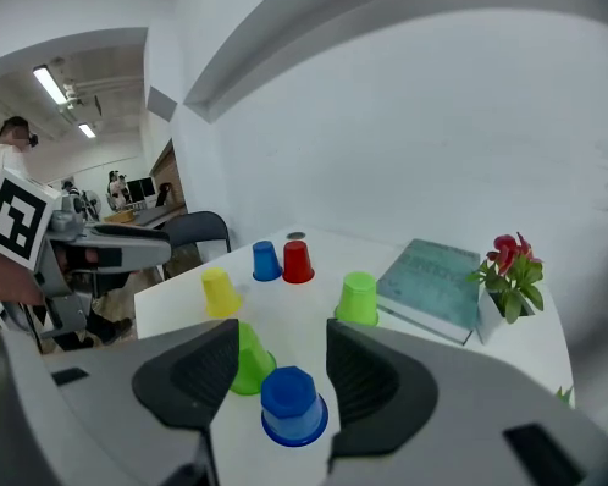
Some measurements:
Operator: Work out how far point <195, 354> is from point <148, 188>.
a: 4759 mm
b: 6699 mm
Robot: a
Operator: camera to point <148, 188> distance pls
a: 1718 mm
b: 5831 mm
c: 3165 mm
d: 10741 mm
Robot: c
Operator: is the camera less than 2300 mm away from point <211, 171>
a: Yes
b: No
Robot: a
Operator: What depth does the camera see point <392, 374> at?
a: 30 mm
b: 59 mm
c: 120 mm
Robot: b
Operator: Guess how far point <235, 64> is from the lens.
a: 1088 mm
b: 553 mm
c: 2144 mm
Robot: b
Operator: how far point <392, 374> from point <235, 64>
a: 1625 mm
b: 1000 mm
Robot: b
